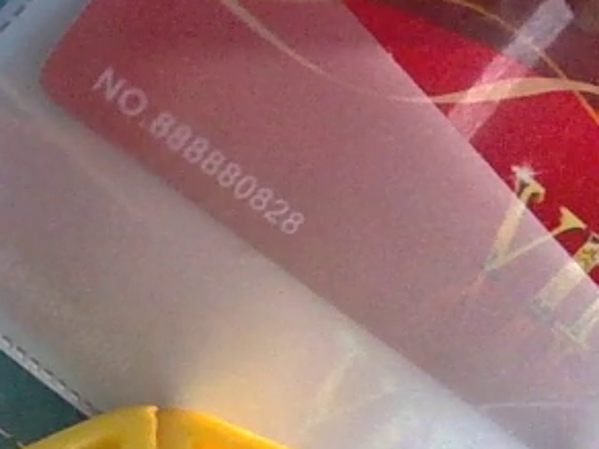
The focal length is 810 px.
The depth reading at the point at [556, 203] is 3.8 in.
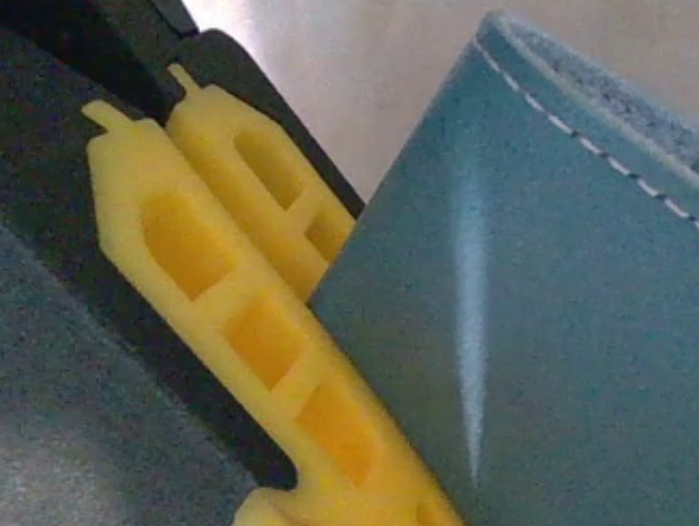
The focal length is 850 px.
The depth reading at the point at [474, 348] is 3.0 in.
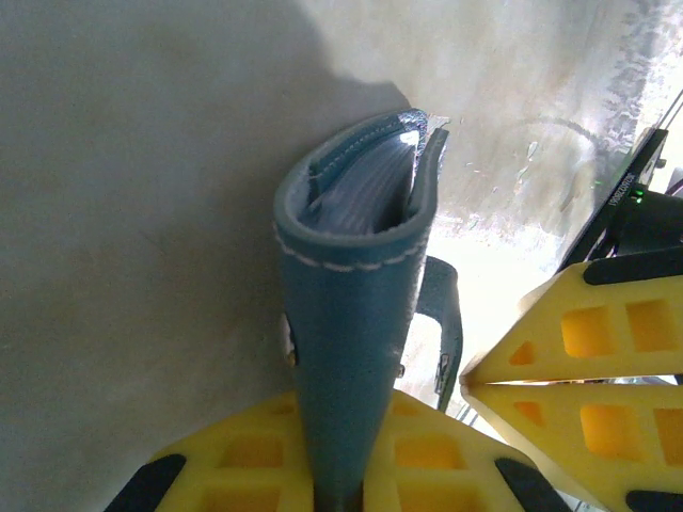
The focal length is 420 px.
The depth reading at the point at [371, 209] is 3.2 in.
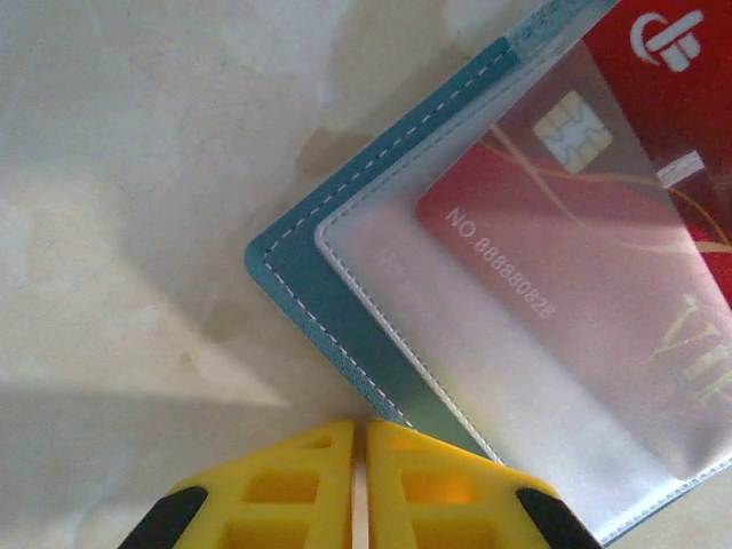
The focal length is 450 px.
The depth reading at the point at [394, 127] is 3.0 in.
